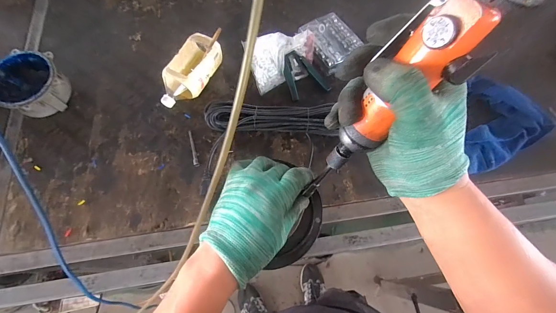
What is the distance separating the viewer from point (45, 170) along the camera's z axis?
64.5 centimetres

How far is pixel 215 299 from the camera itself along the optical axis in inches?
10.25

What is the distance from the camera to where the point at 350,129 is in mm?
244

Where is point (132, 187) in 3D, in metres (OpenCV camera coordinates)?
(-0.341, 0.074, 0.639)

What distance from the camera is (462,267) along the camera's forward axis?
0.239 m

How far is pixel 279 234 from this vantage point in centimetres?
28.6

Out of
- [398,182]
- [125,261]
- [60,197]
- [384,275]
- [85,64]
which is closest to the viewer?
[398,182]

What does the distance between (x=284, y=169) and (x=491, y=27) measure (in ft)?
0.698

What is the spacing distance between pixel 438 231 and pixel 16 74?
960mm

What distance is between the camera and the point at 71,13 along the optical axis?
0.829 meters

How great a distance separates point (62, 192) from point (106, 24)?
0.521 m

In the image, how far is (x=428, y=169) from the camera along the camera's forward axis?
0.667ft

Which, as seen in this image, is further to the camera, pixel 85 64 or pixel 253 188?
pixel 85 64

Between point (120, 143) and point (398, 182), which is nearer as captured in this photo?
point (398, 182)

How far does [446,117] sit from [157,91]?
72.2 centimetres

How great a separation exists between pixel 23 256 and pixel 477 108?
116.2 cm

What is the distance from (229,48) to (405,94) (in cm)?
71.4

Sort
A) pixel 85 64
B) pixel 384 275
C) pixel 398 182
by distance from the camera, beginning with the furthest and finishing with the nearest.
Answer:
1. pixel 384 275
2. pixel 85 64
3. pixel 398 182

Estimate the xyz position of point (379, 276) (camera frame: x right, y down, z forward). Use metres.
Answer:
(0.482, 0.571, 1.297)

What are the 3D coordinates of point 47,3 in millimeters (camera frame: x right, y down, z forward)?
(-718, -476, 849)

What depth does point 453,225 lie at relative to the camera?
0.749 feet

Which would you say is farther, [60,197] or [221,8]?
[221,8]

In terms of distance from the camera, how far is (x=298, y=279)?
131.2 centimetres
